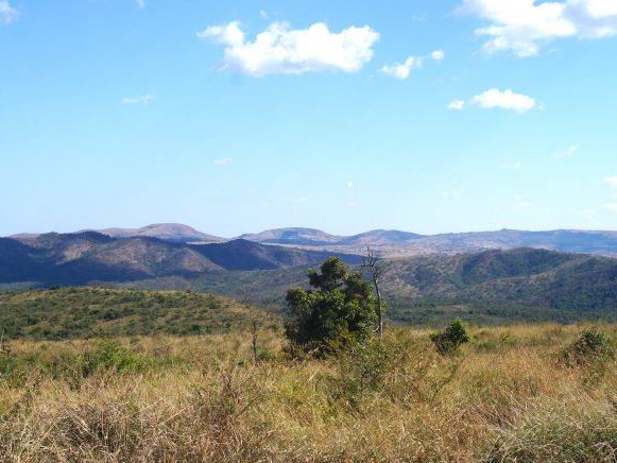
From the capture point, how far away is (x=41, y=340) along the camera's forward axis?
35051 mm

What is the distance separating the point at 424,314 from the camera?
212ft

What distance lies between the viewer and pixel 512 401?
5.85 m

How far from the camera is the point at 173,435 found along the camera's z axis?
4.51m

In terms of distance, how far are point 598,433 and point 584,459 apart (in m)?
0.49

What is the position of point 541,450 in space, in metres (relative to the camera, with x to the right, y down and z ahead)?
(1.97, 1.87, 4.44)

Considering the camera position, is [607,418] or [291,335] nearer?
[607,418]

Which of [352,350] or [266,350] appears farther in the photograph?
[266,350]

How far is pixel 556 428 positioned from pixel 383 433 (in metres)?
1.54

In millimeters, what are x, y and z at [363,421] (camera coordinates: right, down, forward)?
(598, 2084, 5593)

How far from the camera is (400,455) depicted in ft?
14.2

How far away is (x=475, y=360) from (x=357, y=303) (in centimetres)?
870

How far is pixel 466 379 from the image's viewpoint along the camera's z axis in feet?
28.3

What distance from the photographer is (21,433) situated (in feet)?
14.1

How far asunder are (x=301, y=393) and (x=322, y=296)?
14154mm

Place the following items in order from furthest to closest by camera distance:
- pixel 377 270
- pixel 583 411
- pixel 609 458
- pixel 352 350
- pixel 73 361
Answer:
1. pixel 377 270
2. pixel 73 361
3. pixel 352 350
4. pixel 583 411
5. pixel 609 458

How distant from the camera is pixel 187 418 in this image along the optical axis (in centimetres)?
486

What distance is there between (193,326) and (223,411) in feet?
119

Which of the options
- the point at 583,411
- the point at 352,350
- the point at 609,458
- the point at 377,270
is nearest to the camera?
the point at 609,458

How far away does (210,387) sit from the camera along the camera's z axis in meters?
5.70

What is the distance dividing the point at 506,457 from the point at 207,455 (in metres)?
2.48

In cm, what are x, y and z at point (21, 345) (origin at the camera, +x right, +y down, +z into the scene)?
(-1702, 681, 2908)

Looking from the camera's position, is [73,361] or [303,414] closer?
[303,414]
